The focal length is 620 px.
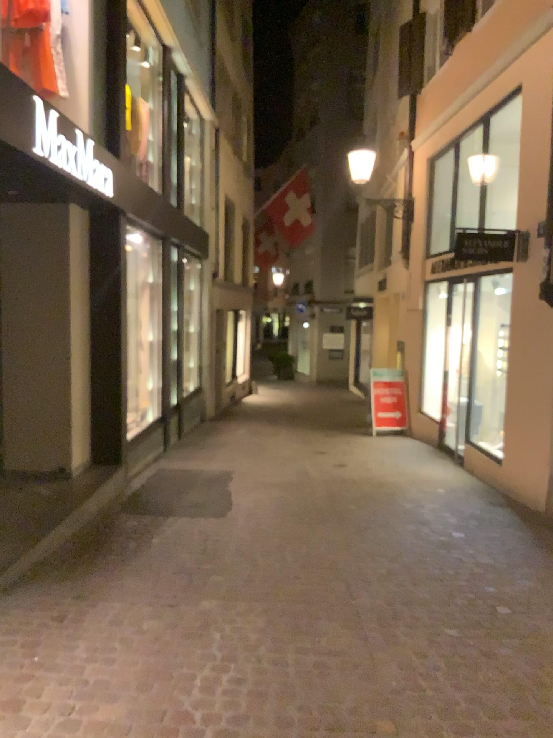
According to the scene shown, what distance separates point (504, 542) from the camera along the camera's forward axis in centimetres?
493

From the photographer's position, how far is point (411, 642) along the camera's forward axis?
3.30 meters

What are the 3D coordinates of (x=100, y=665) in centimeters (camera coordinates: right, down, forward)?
(-82, 144, 293)

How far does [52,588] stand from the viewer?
3.76 m

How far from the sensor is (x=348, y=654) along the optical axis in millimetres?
3158

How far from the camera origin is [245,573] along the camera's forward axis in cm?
419

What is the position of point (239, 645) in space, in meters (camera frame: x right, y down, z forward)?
(-0.19, 1.46, 3.19)

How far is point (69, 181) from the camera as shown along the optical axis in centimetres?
479

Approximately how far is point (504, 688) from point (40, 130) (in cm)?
421

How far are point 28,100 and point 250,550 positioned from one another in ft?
11.1

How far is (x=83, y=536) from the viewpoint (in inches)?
186

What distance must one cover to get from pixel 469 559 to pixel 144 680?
2.64 meters

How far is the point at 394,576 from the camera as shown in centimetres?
421

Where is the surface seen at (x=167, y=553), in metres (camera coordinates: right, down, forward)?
(-0.78, 1.39, 4.50)

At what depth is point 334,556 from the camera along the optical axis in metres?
4.58
